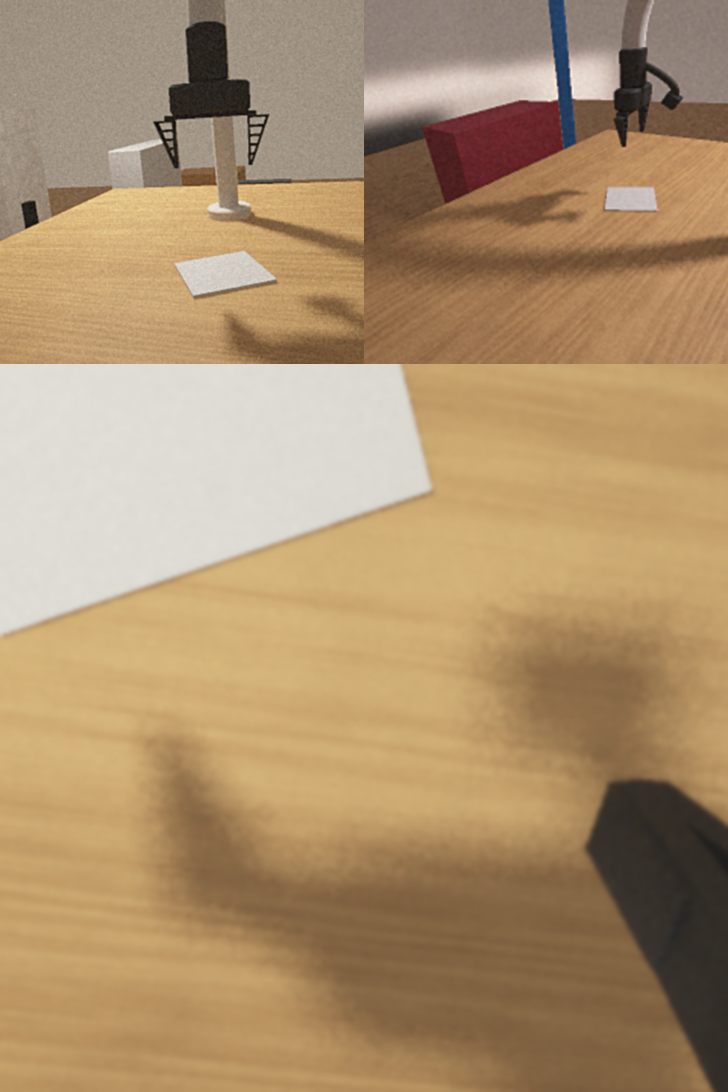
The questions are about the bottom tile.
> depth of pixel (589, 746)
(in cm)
I'd estimate 30 cm.
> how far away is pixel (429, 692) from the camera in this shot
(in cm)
About 28 cm.
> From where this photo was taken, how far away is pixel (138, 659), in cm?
That's 26 cm.
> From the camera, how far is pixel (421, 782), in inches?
It's about 12 in away.
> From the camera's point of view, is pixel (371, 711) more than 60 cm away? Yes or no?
no
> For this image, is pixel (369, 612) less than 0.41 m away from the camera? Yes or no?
yes
